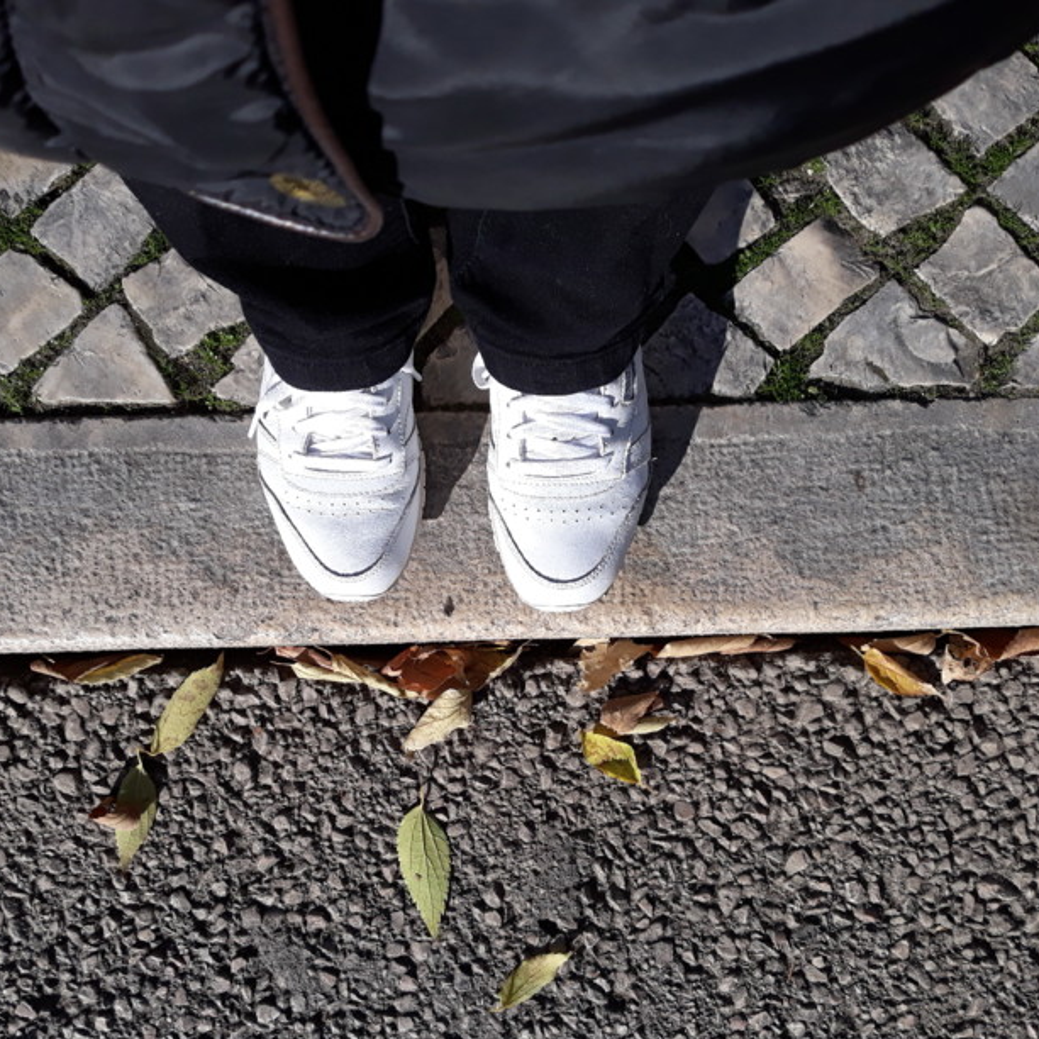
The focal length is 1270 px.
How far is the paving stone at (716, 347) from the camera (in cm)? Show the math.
Edges: (644, 359), (773, 359)
Real size ~ 10.2 cm
Size in pixels = 773 - 644 = 129 px
Distance from the camera = focal length * real size / size in pixels = 1270 * 10.2 / 129 = 100.4 cm
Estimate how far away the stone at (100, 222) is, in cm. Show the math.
Edges: (123, 183), (54, 257)
Real size ~ 7.8 cm
Size in pixels = sqrt((123 - 54)**2 + (257 - 183)**2) = 101 px
Distance from the camera = focal length * real size / size in pixels = 1270 * 7.8 / 101 = 98.1 cm
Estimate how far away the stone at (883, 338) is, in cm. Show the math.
Edges: (812, 364), (977, 363)
Real size ~ 12.9 cm
Size in pixels = sqrt((977 - 812)**2 + (364 - 363)**2) = 165 px
Distance from the camera = focal length * real size / size in pixels = 1270 * 12.9 / 165 = 99.3 cm
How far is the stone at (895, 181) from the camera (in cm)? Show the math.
Edges: (841, 202), (935, 154)
Real size ~ 8.4 cm
Size in pixels = sqrt((935 - 841)**2 + (202 - 154)**2) = 106 px
Distance from the camera = focal length * real size / size in pixels = 1270 * 8.4 / 106 = 100.6 cm
